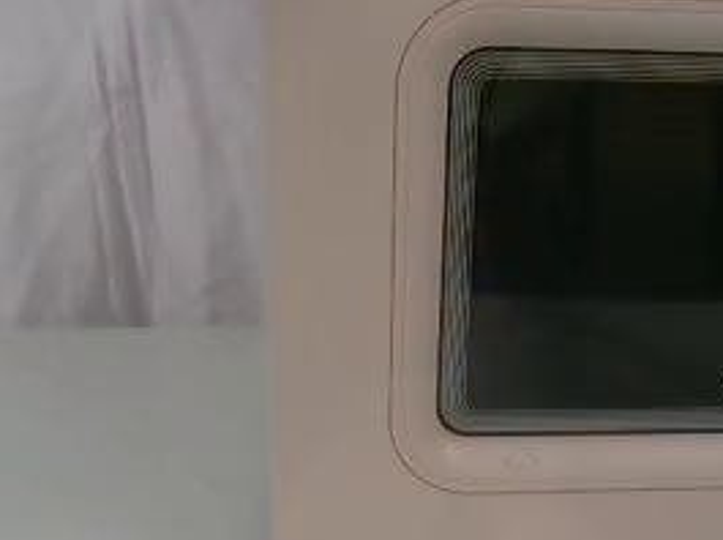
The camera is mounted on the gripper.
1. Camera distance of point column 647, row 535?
The distance between the camera and point column 647, row 535 comes out to 36.4 centimetres.
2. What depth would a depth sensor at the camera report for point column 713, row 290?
The image puts point column 713, row 290 at a depth of 34.0 centimetres.
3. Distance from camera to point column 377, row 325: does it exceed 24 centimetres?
yes
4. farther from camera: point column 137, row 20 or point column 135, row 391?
Of point column 137, row 20 and point column 135, row 391, the one with the larger depth is point column 137, row 20.
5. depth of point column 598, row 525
From where the picture was taken, point column 598, row 525 is about 36.2 centimetres away.
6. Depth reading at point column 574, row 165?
The distance between the camera and point column 574, row 165 comes out to 32.1 centimetres.
